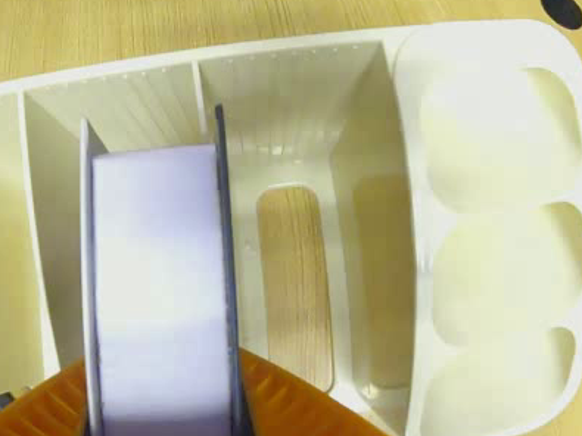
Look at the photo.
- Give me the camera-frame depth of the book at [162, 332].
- 4.4in
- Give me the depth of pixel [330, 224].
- 13.4in
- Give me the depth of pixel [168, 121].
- 9.1in
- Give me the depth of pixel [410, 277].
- 7.7in
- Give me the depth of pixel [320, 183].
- 13.5in
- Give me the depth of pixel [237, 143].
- 11.1in
